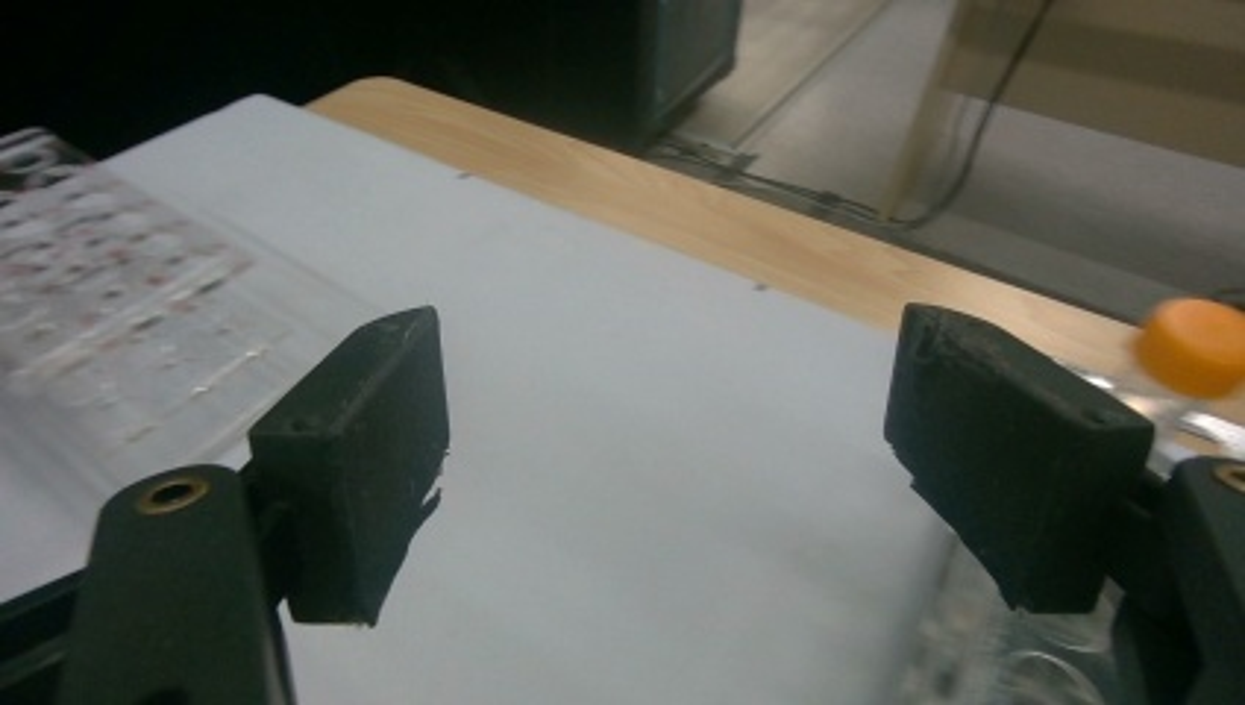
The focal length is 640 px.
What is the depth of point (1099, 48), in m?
1.081
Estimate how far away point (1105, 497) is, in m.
0.069
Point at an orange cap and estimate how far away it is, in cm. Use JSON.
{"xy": [1196, 345], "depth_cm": 13.1}
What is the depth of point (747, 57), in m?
2.216
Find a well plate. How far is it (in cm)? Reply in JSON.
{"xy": [118, 309], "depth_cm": 21.5}
